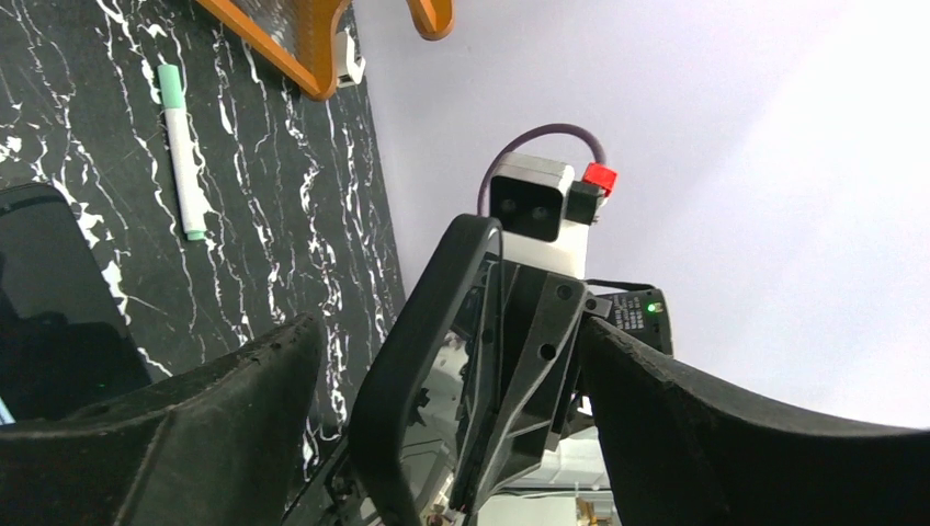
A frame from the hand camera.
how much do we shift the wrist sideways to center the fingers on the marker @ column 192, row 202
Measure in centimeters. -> 19 left
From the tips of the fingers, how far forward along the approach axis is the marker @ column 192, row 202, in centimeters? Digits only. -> 17
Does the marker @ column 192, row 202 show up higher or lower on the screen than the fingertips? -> higher
